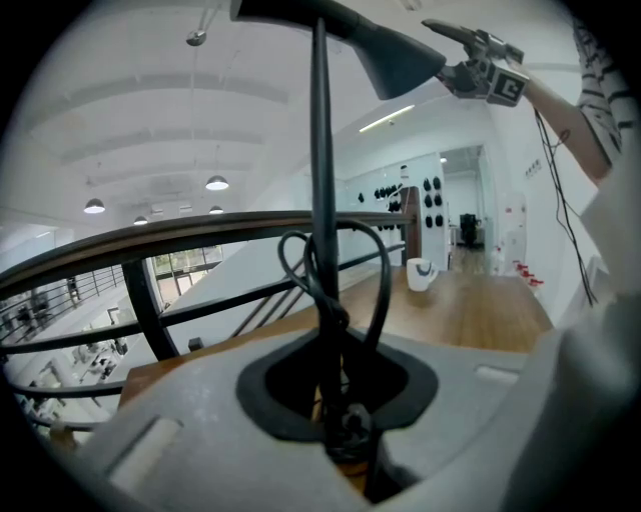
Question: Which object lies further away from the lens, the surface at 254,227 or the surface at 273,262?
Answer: The surface at 273,262

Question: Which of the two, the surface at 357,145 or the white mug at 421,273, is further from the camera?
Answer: The surface at 357,145

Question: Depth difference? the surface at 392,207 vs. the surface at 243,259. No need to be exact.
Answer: About 1.7 metres

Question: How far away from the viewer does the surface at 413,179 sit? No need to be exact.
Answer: About 3.1 metres

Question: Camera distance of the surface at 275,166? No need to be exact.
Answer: About 3.5 metres

